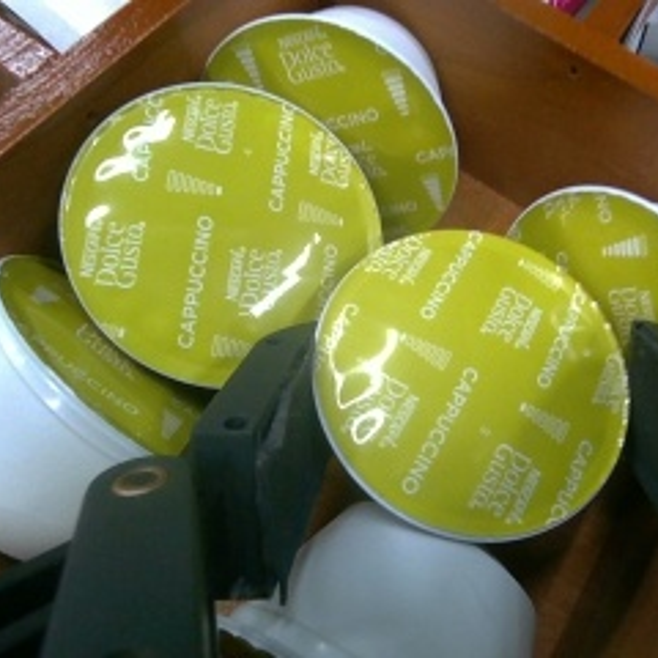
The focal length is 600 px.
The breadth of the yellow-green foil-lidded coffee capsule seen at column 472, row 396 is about 4.3 cm.
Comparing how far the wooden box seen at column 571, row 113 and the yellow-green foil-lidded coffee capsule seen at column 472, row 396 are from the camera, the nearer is the yellow-green foil-lidded coffee capsule.
